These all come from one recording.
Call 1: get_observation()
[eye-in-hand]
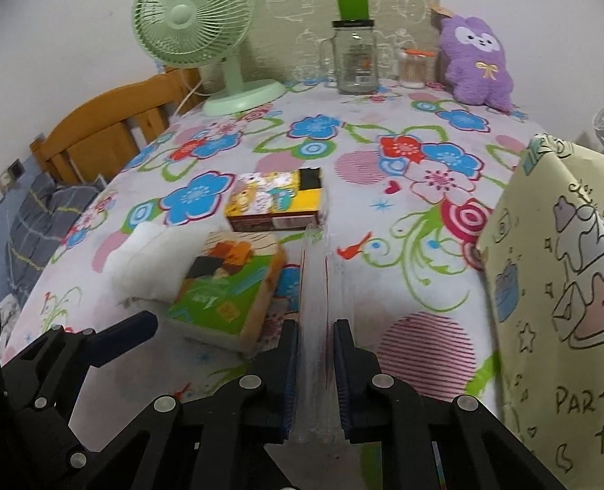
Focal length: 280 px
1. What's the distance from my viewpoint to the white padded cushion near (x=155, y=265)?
Maybe 17.1 centimetres.
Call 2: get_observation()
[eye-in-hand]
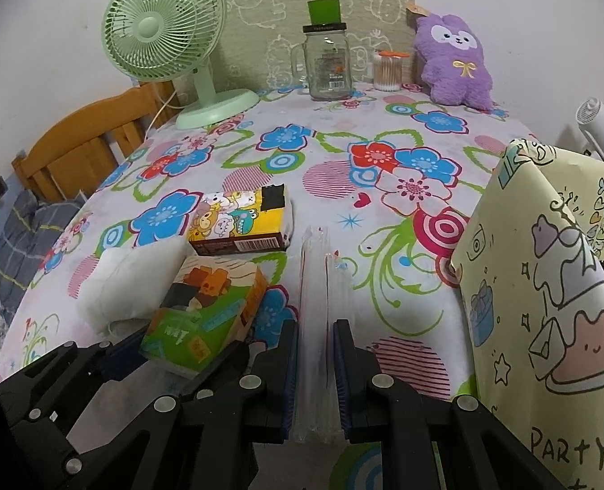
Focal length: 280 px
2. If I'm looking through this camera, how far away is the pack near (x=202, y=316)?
13.4 centimetres, roughly.
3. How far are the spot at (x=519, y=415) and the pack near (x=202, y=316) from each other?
~14.9 centimetres
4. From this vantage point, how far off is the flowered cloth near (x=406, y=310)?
The depth is 14.9 centimetres.
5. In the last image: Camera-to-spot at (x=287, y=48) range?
Roughly 47.4 centimetres.
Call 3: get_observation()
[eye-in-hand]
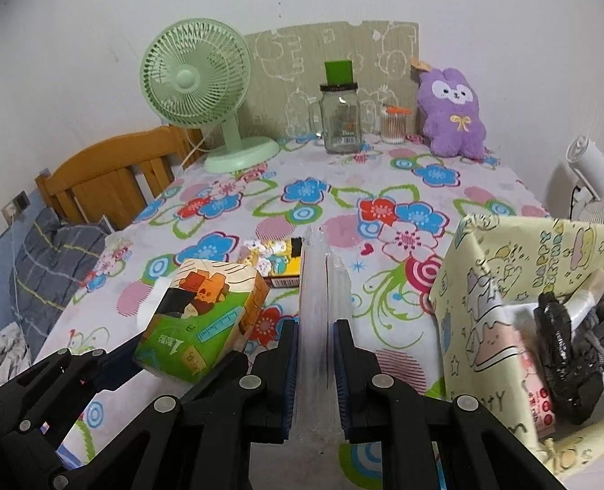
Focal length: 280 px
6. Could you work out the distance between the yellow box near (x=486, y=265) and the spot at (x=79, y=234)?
~110.7 centimetres
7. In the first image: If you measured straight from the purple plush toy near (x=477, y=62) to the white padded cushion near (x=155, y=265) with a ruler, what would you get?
About 54.0 centimetres apart.
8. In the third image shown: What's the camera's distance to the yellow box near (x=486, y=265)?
Roughly 11.8 centimetres from the viewpoint.
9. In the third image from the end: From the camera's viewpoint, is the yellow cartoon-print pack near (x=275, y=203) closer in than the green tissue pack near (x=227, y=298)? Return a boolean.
false
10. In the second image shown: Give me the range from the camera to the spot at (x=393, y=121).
Looks like 33.4 centimetres.
